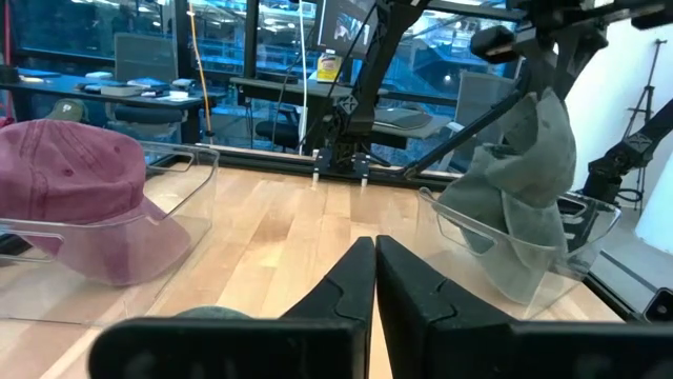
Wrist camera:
What is the depth value of the spot at (547, 106) in centimeters?
=> 34.5
What is the depth value of the spot at (338, 297) in centimeters?
=> 6.5
What is the depth value of the spot at (496, 43) in centimeters?
=> 41.3
